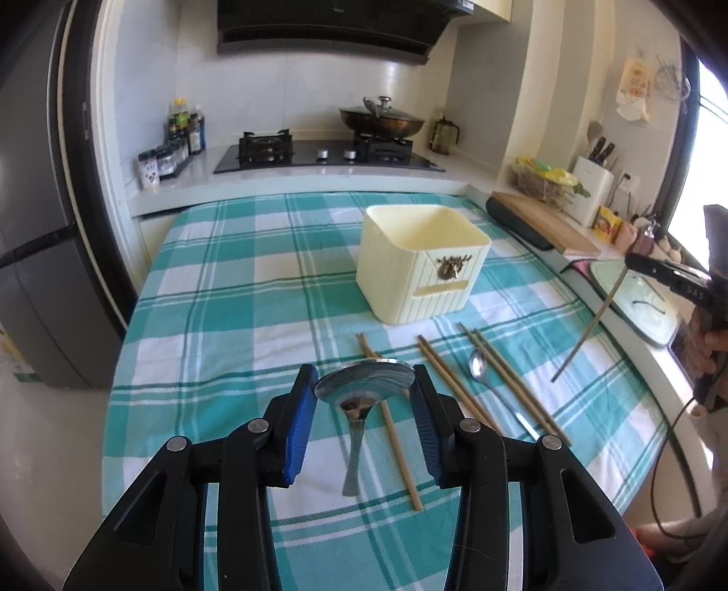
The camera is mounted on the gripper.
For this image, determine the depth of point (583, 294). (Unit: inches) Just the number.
18.6
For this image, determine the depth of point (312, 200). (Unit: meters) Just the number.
0.669
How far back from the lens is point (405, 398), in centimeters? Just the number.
30.7
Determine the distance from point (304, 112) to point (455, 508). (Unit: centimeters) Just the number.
133.1
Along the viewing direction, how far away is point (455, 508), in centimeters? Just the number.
21.1
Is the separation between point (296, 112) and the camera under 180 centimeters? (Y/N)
Y
